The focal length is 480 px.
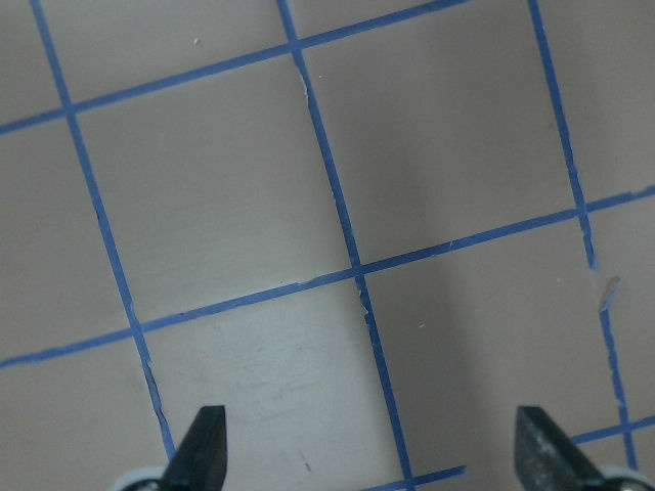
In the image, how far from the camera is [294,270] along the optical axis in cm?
49.6

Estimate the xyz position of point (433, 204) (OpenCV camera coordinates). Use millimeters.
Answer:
(100, -41, 491)

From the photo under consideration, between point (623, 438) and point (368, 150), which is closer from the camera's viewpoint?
point (368, 150)

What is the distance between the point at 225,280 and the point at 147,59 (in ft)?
0.756

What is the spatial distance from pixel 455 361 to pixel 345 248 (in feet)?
0.559

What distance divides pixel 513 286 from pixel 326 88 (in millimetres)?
280

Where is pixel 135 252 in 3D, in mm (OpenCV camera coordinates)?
(-205, 8, 490)

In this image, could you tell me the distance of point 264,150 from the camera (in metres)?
0.480

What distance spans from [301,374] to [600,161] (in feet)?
1.250

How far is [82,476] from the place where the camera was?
0.516 meters

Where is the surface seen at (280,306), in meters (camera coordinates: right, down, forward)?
(-0.057, 0.065, 0.500)

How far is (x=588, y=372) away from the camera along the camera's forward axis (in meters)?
0.519

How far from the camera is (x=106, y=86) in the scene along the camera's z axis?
1.536 feet

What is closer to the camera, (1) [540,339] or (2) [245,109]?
(2) [245,109]

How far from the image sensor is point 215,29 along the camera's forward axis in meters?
0.463

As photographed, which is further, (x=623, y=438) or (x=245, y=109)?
(x=623, y=438)

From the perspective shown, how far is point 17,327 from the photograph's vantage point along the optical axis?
496mm

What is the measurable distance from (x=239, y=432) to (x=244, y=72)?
1.226 ft

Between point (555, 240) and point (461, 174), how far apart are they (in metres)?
0.122

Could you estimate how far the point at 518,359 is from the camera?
0.513 meters

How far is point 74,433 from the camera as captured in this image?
0.511 metres
